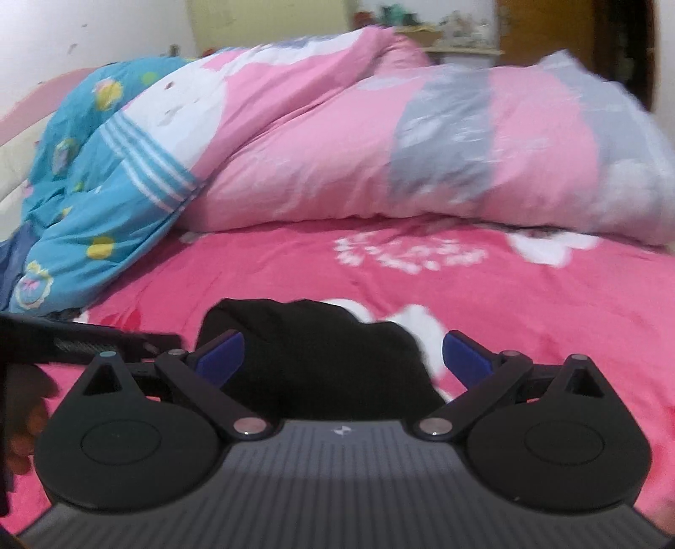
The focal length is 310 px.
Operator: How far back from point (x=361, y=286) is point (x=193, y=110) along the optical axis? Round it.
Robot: 8 cm.
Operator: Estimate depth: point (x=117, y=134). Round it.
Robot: 53 cm.
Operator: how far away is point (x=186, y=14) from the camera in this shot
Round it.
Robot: 139 cm.
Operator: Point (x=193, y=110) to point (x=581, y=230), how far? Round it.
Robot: 69 cm.
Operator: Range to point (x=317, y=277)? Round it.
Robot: 41 cm.
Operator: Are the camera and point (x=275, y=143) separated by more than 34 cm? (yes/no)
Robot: Yes.
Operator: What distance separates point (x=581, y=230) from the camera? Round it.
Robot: 39 cm.
